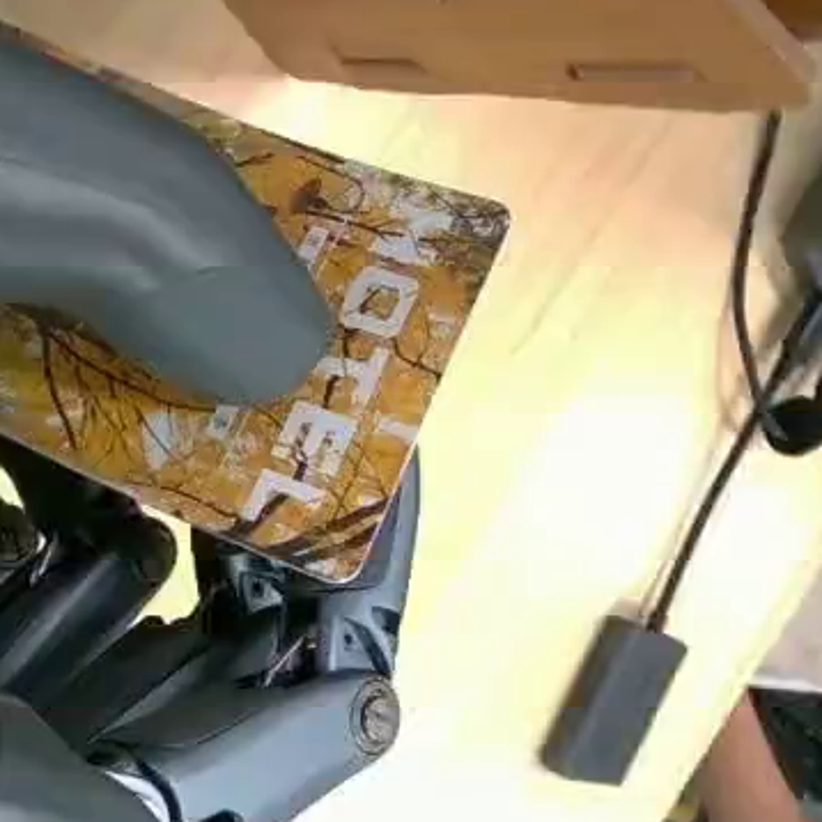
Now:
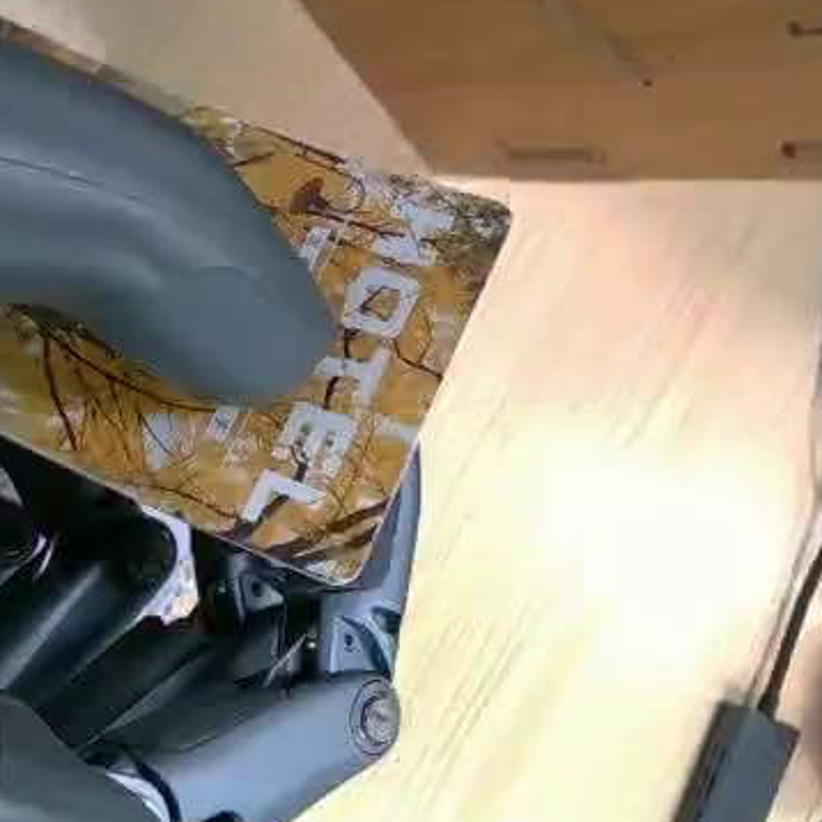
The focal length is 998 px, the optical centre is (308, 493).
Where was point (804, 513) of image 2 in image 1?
[708, 437]
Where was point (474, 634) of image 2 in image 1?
hidden
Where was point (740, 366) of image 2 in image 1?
[636, 287]
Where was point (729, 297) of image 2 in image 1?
[624, 216]
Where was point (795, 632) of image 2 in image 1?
[689, 552]
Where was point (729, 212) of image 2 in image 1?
[625, 128]
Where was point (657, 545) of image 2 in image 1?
[540, 463]
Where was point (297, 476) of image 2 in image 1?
moved
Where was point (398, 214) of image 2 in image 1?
moved
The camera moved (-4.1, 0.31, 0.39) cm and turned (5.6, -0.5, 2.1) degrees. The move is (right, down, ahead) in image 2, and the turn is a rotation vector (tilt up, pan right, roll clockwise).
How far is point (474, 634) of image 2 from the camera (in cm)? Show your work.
Match in image 1: hidden, so can't triangulate
Depth by eye ≈ 32.5 cm
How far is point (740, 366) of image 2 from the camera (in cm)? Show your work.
Match in image 1: (636, 287)
Lens distortion: small
With the camera's turn undone = (636, 287) rotated by (-5.6, 0.5, -2.1) degrees = (635, 375)
Shift in x = 635 − 740 = -105 px
Pixels from centre = 635 − 308 = 327 px
Depth = (focal length × move right − pixels from centre × move ahead) ÷ shift = (998 × (-4.1) − 327 × 0.39) ÷ (-105) = (-4091.8 − 127.53) ÷ (-105) = -4219.33 ÷ (-105) = 40.2 cm
